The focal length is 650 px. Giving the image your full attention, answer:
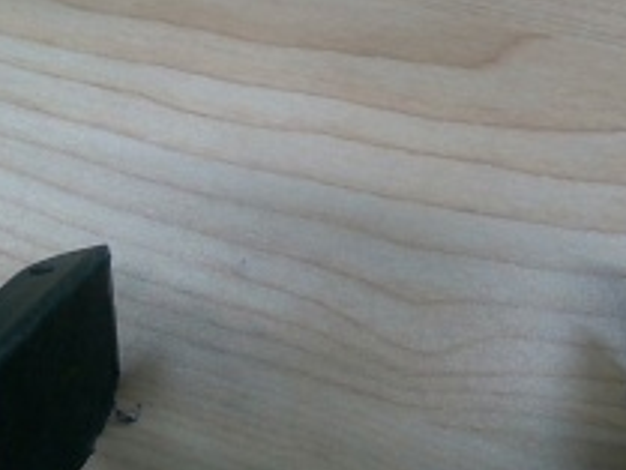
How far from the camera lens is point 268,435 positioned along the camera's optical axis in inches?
3.77

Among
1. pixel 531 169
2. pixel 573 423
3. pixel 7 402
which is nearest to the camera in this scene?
pixel 7 402

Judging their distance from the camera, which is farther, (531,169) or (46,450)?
(531,169)

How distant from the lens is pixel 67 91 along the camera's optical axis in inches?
5.09

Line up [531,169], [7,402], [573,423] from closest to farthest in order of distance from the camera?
1. [7,402]
2. [573,423]
3. [531,169]

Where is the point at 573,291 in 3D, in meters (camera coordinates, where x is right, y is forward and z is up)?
(0.043, 0.107, -0.009)

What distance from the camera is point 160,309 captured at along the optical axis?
106 millimetres

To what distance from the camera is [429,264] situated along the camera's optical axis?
11.0 centimetres

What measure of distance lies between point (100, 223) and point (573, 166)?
86mm

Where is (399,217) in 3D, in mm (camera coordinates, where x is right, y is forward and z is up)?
(15, 114, 3)

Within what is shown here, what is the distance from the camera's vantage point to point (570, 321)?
0.104 metres

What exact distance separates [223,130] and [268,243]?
26mm

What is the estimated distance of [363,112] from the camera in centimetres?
12.6

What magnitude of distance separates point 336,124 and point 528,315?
0.163 feet

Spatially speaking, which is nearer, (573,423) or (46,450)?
(46,450)

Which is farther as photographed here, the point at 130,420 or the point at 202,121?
the point at 202,121

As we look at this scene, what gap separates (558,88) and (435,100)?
0.081ft

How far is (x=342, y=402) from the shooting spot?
9.8cm

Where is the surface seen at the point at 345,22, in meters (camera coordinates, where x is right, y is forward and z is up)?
(0.007, 0.138, 0.045)

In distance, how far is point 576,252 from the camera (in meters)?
0.111

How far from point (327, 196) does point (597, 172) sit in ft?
0.162

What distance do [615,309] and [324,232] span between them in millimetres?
49

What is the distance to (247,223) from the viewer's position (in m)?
0.114
